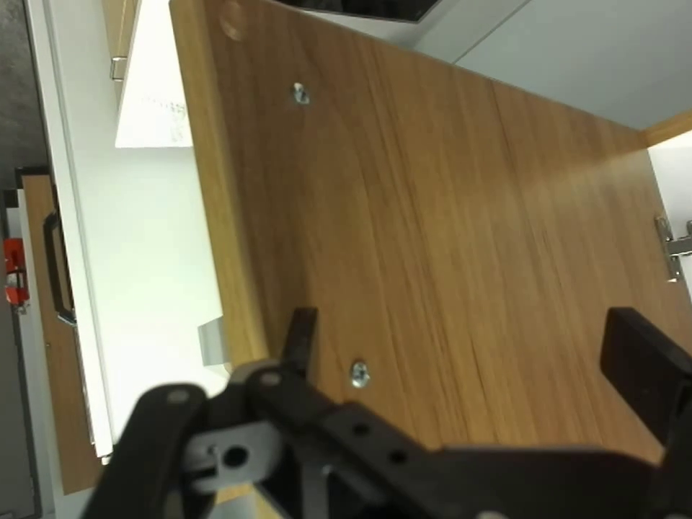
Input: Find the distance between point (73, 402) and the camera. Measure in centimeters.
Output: ~261.6 centimeters
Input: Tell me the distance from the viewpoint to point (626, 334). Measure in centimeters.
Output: ~14.4 centimeters
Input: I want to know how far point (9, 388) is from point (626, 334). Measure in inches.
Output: ~154.6 inches
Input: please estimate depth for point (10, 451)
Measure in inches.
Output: ~128.8 inches
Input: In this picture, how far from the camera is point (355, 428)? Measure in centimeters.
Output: ~9.2 centimeters
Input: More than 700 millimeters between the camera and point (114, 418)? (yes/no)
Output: yes
